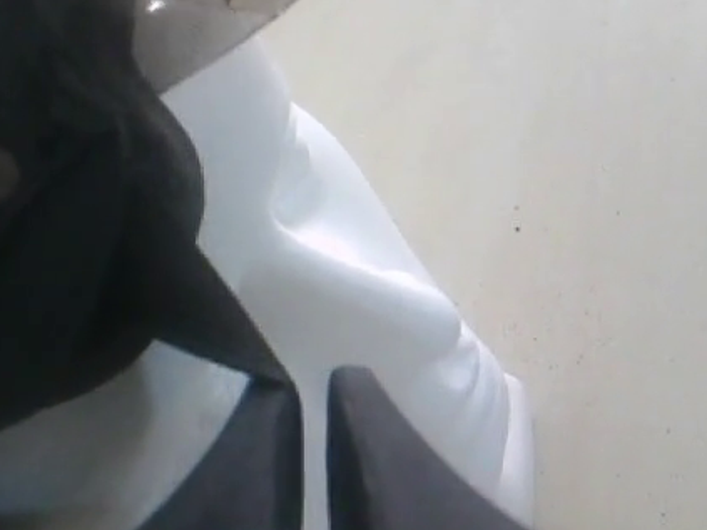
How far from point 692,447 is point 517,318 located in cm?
10.3

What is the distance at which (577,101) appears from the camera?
1.594ft

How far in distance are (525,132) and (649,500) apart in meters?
0.220

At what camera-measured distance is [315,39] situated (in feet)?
2.061

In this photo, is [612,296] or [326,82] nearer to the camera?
[612,296]

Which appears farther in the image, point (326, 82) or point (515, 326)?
point (326, 82)

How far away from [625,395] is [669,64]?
0.194 metres

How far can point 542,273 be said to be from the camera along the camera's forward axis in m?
0.443

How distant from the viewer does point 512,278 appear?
1.475 ft

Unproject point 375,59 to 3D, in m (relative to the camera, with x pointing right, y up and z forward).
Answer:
(0.015, 0.146, 0.585)

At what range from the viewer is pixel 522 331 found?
17.02 inches

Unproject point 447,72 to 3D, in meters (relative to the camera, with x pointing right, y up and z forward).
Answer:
(0.061, 0.127, 0.545)

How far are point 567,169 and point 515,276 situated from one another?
0.229 feet

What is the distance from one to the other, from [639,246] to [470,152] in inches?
4.80

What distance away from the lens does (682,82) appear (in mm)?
460

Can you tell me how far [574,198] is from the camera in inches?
17.96

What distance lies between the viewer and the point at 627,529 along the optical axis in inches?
14.47

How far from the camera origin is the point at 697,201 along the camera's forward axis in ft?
1.392

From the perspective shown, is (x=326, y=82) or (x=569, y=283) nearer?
(x=569, y=283)

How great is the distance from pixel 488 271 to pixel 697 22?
182mm

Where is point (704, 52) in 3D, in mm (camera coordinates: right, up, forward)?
(191, 116, 462)
